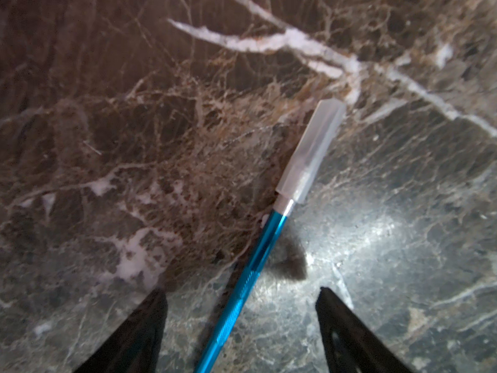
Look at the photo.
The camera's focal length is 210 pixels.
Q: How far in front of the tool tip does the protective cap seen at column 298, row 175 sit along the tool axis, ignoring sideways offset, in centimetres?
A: Close to 1.5 cm.
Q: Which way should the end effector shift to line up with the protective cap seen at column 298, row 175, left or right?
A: Right, judging by the image.
